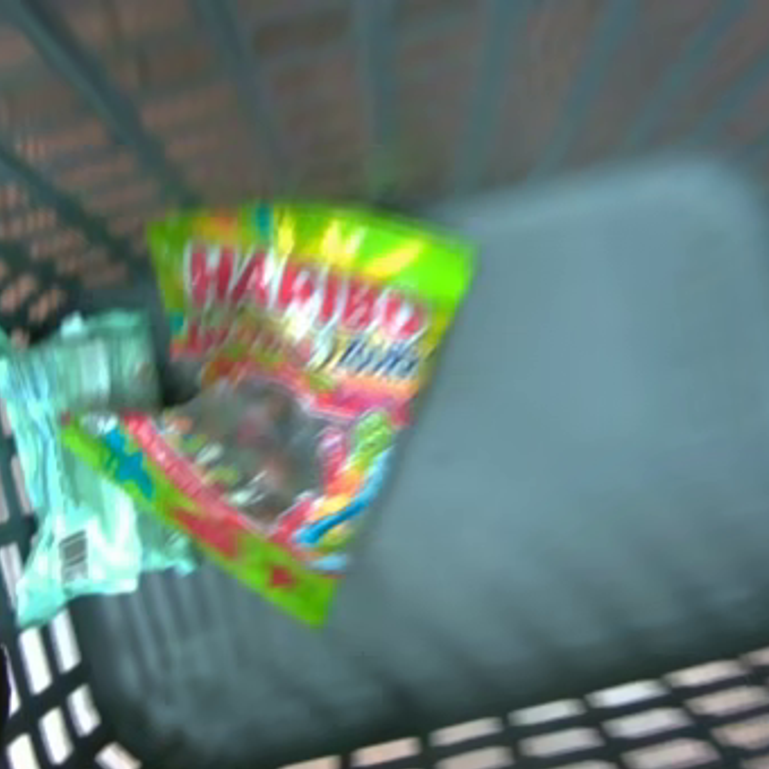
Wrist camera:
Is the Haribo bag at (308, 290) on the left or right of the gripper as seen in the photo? Left.
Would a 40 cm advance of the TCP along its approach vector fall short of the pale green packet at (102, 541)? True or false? False.
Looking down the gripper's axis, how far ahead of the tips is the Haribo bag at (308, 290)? 22.2 cm.
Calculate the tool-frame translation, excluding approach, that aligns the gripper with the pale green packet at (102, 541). Left 11.6 cm, down 10.9 cm.
